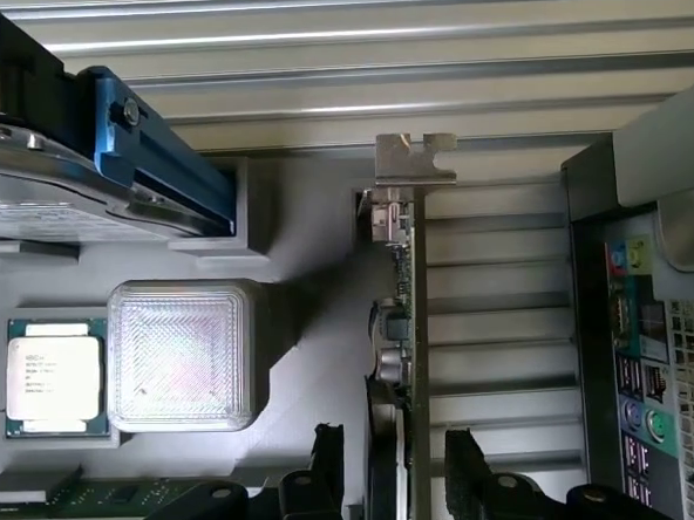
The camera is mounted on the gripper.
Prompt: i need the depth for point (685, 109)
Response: Its depth is about 5.4 in.

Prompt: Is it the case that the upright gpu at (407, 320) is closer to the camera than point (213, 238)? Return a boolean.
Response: True

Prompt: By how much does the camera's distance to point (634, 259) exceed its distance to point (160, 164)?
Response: That's about 2.5 in.

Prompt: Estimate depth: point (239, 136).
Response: Depth: 9.3 in.

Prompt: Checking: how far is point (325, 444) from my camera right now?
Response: Depth: 5.1 in.

